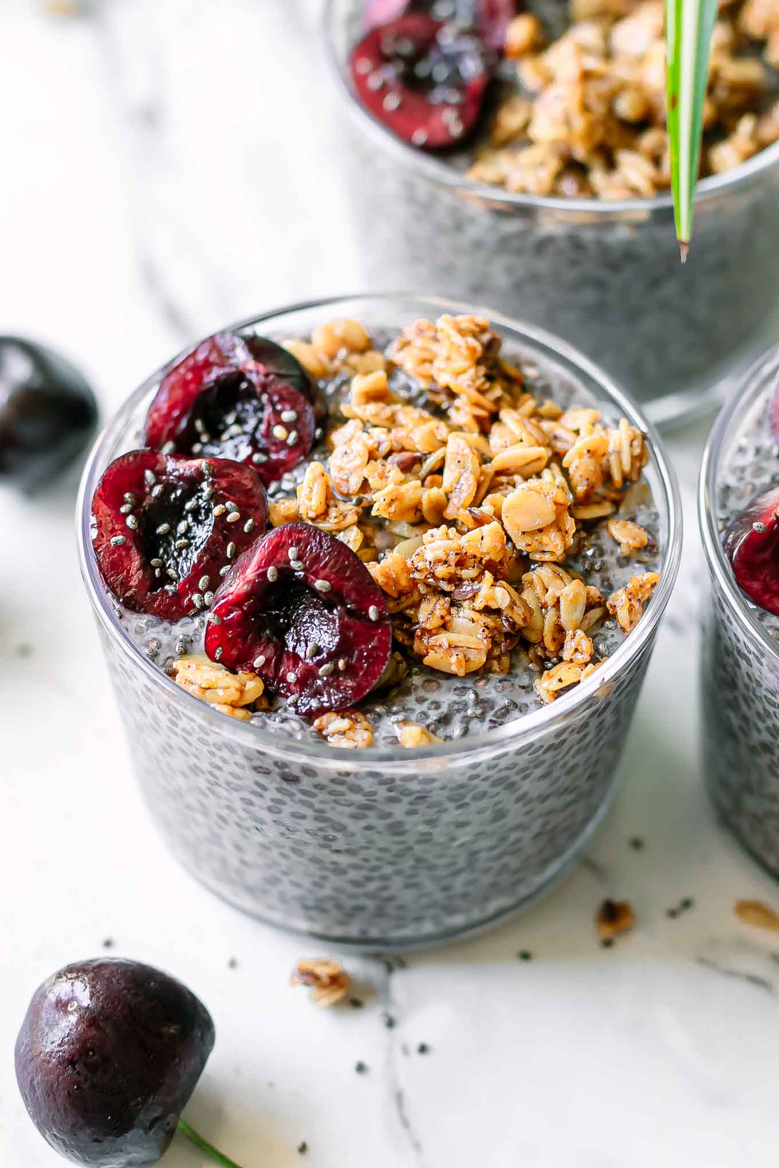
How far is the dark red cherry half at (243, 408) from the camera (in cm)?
36.5
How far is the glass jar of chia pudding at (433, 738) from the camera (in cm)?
35.3
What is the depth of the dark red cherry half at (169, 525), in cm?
35.2
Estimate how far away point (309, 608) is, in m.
0.341
